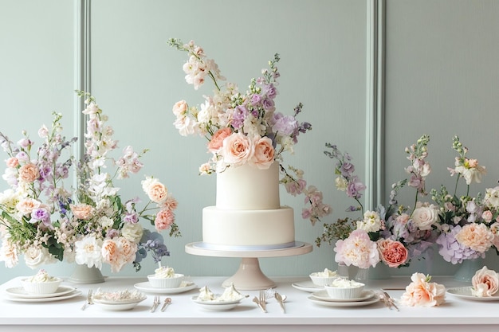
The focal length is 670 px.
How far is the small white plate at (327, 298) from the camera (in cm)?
202.7
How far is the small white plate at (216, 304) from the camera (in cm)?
191.3
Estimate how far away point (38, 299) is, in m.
2.04
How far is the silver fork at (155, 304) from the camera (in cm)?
199.3
